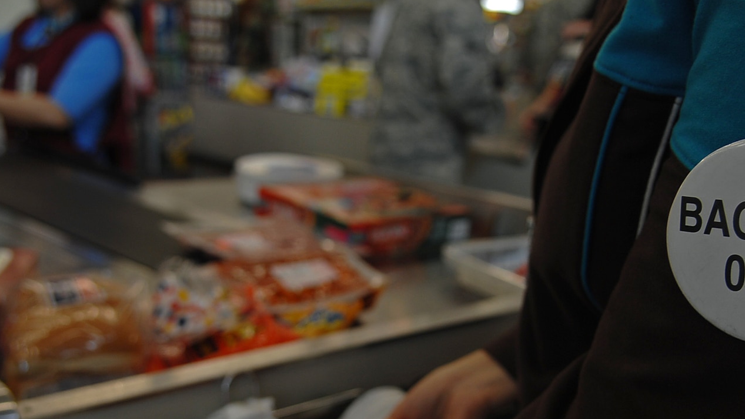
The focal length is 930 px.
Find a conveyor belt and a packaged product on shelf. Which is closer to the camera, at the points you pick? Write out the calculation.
Conveyor belt: pixel (64, 201), depth ≈ 168.4 cm
Packaged product on shelf: pixel (371, 214), depth ≈ 144.4 cm
Comparison: 144.4 < 168.4
Answer: packaged product on shelf
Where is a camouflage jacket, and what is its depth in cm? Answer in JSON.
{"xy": [436, 81], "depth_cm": 243.9}
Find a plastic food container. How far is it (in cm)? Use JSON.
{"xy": [311, 288], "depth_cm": 114.5}
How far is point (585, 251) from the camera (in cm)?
67.7
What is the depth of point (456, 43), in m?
2.329
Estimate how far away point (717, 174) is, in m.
0.580
